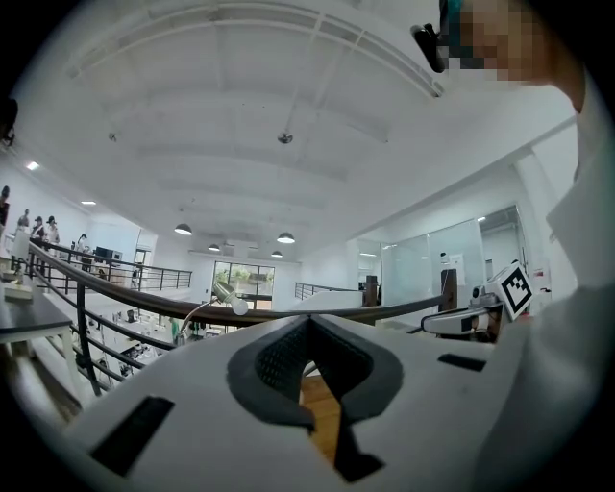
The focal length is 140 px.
Operator: camera to the spot at [222, 131] distance pls
Use feet.
Robot: 6.8 feet
Operator: distance from the spot at [368, 218] to the spot at [257, 177], in feet?
Robot: 9.3 feet
Operator: Length of the straight line joining the spot at [356, 223] and the spot at [412, 297], in feet?
Robot: 8.5 feet
Operator: Let me check the distance from the spot at [263, 133] to the spot at [261, 138]. Use feet.
Robot: 0.5 feet
Operator: Looking at this photo, what's the depth of the spot at [257, 177], in feet?
Robot: 11.1 feet
Operator: How far from the camera would you say the spot at [412, 297] is, in feet?
Robot: 10.7 feet
